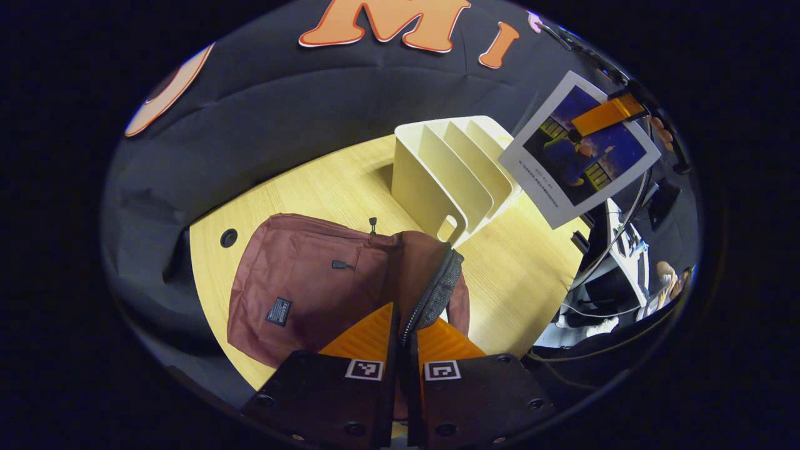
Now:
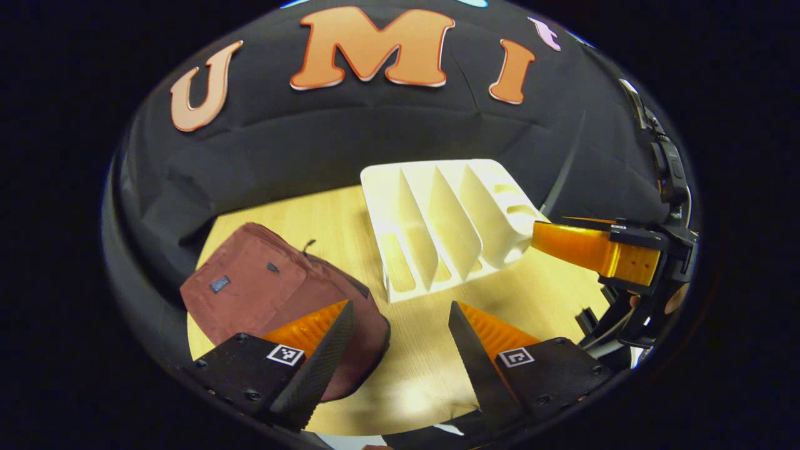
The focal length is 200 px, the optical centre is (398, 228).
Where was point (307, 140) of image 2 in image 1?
[305, 105]
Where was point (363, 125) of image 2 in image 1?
[368, 86]
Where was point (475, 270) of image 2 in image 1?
[498, 216]
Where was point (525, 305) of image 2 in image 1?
[537, 237]
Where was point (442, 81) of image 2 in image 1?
[448, 49]
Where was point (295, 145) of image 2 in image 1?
[290, 113]
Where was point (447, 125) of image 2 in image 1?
[440, 86]
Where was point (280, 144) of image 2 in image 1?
[271, 113]
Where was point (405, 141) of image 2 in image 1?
[403, 101]
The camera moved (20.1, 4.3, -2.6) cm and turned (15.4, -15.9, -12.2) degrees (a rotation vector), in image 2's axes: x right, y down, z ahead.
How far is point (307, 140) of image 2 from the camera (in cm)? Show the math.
In image 1: (305, 105)
Lens distortion: too large to triangulate
Depth ≈ 43.7 cm
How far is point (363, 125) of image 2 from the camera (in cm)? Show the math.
In image 1: (368, 86)
Lens distortion: too large to triangulate
Depth ≈ 45.4 cm
